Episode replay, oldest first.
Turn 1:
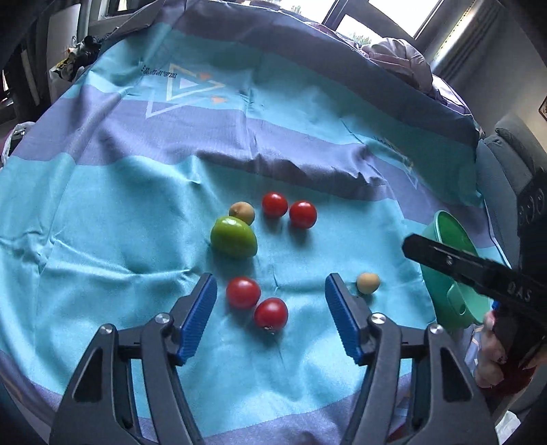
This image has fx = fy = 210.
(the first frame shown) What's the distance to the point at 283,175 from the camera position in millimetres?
roughly 245 millimetres
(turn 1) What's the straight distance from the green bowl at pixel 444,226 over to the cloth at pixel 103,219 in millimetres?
roughly 504 millimetres
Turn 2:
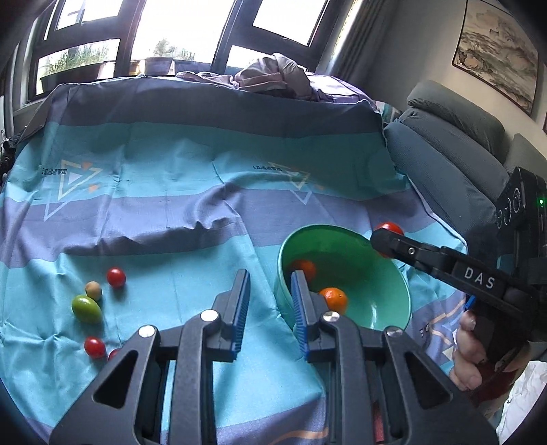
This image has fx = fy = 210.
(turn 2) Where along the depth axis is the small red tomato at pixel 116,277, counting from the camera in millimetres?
roughly 209 millimetres
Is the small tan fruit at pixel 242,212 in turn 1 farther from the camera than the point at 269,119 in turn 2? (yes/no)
no
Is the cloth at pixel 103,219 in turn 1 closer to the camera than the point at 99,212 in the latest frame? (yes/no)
yes
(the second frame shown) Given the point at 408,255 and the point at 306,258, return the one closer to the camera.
the point at 408,255
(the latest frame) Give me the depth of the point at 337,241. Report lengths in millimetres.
roughly 343 millimetres
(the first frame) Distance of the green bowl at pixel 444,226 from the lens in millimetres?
roughly 295 millimetres
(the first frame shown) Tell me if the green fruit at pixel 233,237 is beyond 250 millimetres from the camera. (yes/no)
no
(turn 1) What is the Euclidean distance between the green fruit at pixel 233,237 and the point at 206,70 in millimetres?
roughly 405 millimetres
